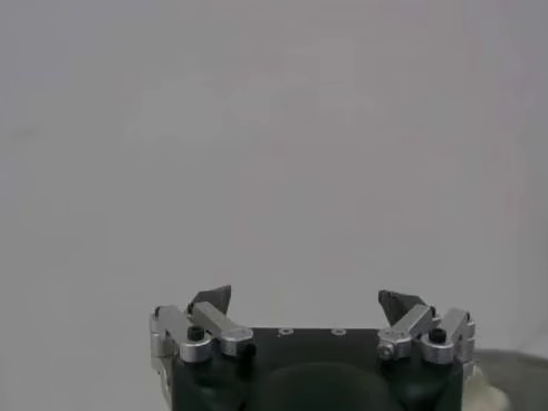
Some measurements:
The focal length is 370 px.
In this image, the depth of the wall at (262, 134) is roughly 54.3 cm.
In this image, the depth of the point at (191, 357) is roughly 14.6 cm.
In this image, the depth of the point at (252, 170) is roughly 53.4 cm.
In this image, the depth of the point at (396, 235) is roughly 61.5 cm.
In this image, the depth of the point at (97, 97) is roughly 47.3 cm.
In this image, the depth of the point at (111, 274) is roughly 46.2 cm.
